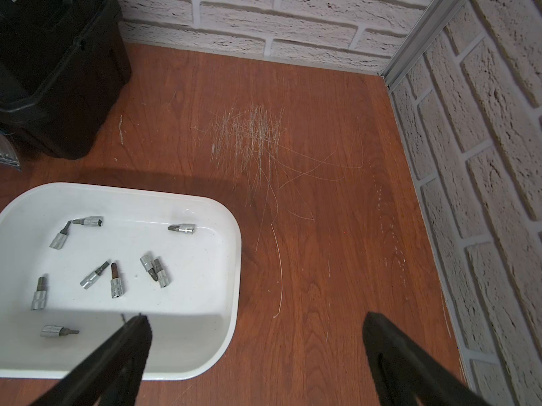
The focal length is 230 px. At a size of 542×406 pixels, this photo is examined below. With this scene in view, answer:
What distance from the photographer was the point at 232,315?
8.84 inches

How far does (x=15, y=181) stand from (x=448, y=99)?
66.8cm

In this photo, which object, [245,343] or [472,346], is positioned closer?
[245,343]

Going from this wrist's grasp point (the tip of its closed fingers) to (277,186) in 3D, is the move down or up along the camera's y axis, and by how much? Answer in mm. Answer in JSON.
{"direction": "up", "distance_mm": 73}

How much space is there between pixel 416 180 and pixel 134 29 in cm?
61.1

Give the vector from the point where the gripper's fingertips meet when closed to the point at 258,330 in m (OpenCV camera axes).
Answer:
(-0.011, 0.099, 0.189)

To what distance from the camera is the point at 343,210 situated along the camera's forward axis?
0.37 m

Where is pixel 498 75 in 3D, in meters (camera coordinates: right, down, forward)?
(0.318, -0.167, 0.335)

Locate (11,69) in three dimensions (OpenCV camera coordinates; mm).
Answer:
(-234, -112, 189)

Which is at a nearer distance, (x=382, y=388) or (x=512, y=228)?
(x=382, y=388)

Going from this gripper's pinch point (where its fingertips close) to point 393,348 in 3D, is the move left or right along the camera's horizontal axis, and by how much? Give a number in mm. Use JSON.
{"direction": "right", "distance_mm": 47}

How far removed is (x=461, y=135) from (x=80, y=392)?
19.89 inches

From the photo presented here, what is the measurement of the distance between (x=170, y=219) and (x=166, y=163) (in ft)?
0.29

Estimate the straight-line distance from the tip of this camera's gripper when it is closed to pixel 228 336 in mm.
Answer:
146

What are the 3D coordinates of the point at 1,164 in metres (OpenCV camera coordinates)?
(-0.360, -0.048, 0.282)

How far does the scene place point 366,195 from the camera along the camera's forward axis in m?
0.39

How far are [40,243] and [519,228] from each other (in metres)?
0.59

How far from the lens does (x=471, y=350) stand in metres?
0.36

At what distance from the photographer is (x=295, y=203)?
1.161ft

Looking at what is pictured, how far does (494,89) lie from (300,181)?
0.29m

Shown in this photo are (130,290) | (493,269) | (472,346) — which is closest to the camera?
(130,290)

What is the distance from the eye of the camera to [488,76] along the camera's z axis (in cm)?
34.6

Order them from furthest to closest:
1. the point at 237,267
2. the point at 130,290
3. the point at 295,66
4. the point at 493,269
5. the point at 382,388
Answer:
the point at 295,66 > the point at 493,269 > the point at 130,290 > the point at 237,267 > the point at 382,388

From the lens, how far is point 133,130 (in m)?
0.34

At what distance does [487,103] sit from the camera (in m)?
0.35

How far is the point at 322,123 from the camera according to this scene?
420mm
